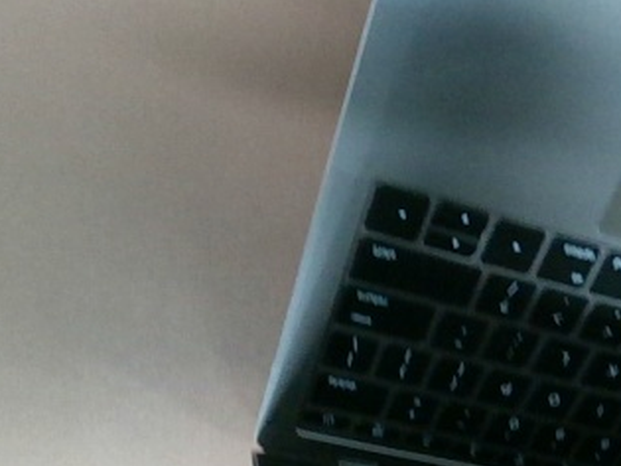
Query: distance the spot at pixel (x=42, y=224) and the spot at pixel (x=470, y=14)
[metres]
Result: 0.143 metres.
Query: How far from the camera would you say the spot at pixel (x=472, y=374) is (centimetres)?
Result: 26.0 centimetres.
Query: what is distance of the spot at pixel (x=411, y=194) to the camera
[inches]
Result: 9.0 inches.
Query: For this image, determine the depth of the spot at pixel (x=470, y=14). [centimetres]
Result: 20.4 centimetres.
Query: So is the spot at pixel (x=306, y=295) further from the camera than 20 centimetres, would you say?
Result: Yes.
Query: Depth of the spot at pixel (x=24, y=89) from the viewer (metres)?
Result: 0.231 metres.
